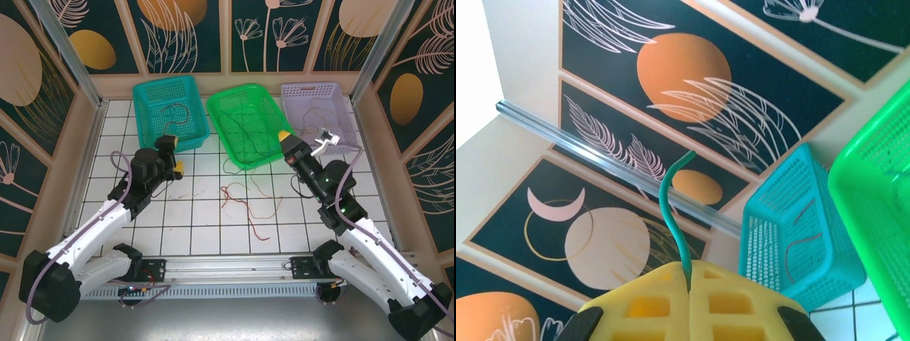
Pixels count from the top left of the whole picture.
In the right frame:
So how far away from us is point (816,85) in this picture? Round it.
55 centimeters

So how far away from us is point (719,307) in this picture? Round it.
7 centimeters

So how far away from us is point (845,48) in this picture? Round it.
49 centimeters

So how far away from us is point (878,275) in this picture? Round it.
32 centimeters

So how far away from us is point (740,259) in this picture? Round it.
65 centimeters

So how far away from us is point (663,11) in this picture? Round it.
54 centimeters

